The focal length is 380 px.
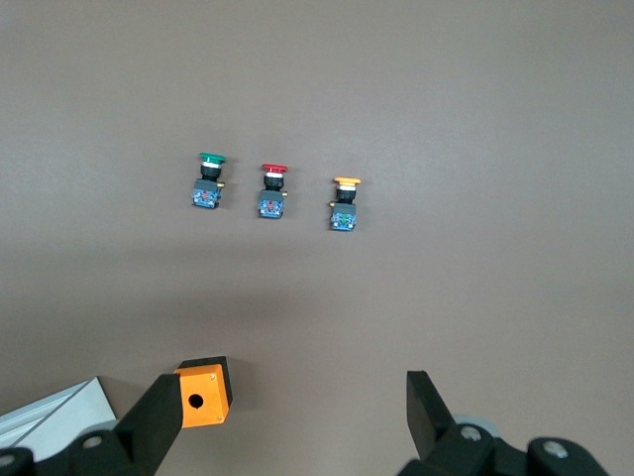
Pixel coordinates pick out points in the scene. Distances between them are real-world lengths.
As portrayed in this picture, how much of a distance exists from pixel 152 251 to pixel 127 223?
0.186 ft

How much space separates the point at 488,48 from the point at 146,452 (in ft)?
2.115

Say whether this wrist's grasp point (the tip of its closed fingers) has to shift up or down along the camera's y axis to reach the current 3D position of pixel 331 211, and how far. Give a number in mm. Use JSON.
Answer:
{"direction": "up", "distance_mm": 102}

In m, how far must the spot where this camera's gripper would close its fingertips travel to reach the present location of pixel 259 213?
0.445

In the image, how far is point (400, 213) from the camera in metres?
0.592

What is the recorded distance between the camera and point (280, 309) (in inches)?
23.90

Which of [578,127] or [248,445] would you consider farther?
[248,445]

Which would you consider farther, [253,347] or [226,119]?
[253,347]

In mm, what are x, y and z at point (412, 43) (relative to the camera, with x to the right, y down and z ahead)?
(138, -291, 564)

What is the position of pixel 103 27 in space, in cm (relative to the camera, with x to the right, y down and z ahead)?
(-31.8, -31.2, 55.8)

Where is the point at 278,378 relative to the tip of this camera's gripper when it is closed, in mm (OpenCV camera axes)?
(-55, 165, 455)

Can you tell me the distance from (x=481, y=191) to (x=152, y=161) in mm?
507

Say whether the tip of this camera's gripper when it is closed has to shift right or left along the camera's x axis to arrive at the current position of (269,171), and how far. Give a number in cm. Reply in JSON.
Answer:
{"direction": "left", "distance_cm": 6.1}

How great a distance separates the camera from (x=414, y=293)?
60.6 cm

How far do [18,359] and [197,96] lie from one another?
19.97 inches

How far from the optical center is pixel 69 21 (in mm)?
557

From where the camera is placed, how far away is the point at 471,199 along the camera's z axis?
590mm

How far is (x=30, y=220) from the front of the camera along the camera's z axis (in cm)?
58.7

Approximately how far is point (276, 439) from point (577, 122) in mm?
690

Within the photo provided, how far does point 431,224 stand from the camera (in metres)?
0.594

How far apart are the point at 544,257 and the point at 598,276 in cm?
9.4

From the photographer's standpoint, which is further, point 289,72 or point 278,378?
point 278,378

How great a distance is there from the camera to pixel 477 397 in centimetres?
62.4

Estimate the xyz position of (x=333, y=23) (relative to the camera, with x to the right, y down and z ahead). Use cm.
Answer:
(2.1, -31.8, 56.0)

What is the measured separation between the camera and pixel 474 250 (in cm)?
59.9
